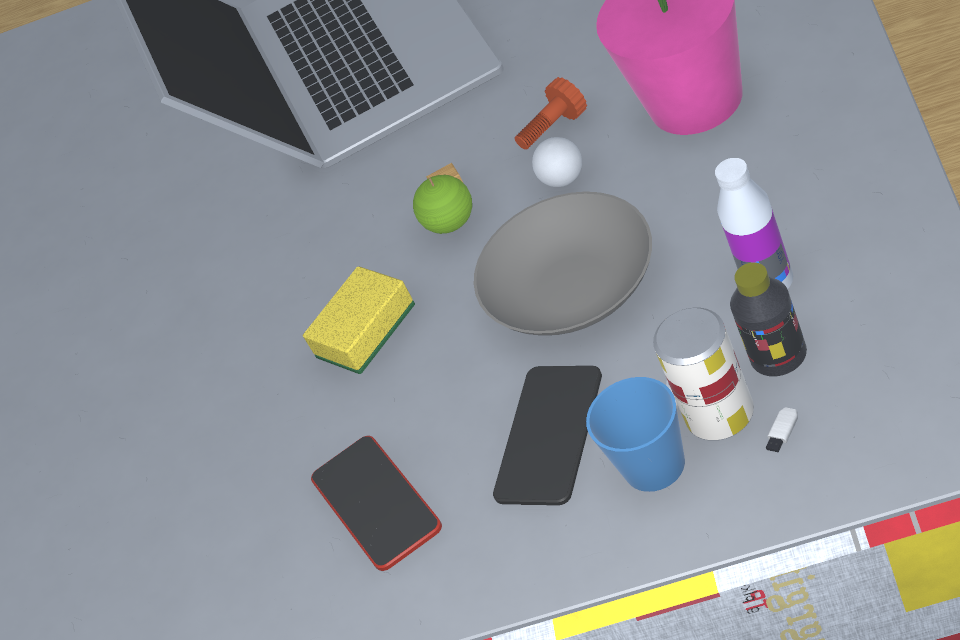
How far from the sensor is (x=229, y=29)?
2408mm

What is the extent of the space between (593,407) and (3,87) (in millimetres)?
1142

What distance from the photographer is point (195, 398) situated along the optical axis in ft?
6.85

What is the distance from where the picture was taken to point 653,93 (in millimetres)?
2047

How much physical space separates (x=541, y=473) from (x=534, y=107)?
0.52 m

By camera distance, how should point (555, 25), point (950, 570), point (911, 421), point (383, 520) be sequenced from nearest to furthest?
point (950, 570)
point (911, 421)
point (383, 520)
point (555, 25)

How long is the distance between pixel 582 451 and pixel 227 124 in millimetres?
591

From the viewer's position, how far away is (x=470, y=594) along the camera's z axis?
180.3 centimetres

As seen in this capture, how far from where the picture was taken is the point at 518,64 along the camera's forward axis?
7.431 feet

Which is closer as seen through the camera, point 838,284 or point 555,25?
point 838,284

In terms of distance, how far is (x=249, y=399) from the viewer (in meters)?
2.06

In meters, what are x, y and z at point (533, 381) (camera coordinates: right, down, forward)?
(0.053, 0.060, 1.933)

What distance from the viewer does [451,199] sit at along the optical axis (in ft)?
6.83

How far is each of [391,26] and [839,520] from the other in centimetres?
93.7

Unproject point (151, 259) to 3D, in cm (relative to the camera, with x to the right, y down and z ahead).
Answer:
(-37.7, -6.9, 225.7)

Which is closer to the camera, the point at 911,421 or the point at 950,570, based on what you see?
the point at 950,570

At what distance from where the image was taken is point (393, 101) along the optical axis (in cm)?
227.7
